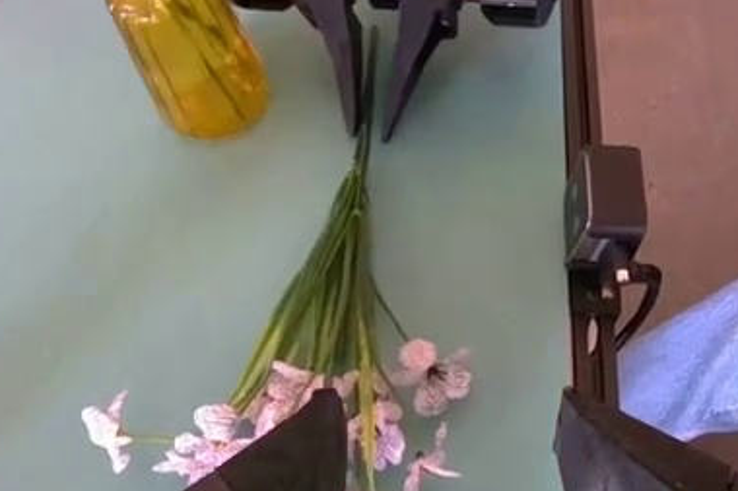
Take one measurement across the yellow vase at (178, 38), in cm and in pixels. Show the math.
Real size ~ 5.7 cm
Edge pixels: (135, 61), (234, 11)
Size in pixels = sqrt((234 - 135)**2 + (61 - 11)**2) = 111 px
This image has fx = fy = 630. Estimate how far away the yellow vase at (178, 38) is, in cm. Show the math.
Depth = focal length * real size / size in pixels = 630 * 5.7 / 111 = 32.4 cm
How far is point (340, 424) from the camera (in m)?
0.094
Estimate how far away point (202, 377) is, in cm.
30.8
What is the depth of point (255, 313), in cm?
32.0
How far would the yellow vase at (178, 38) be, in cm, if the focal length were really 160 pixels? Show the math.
Depth = focal length * real size / size in pixels = 160 * 5.7 / 111 = 8.2 cm
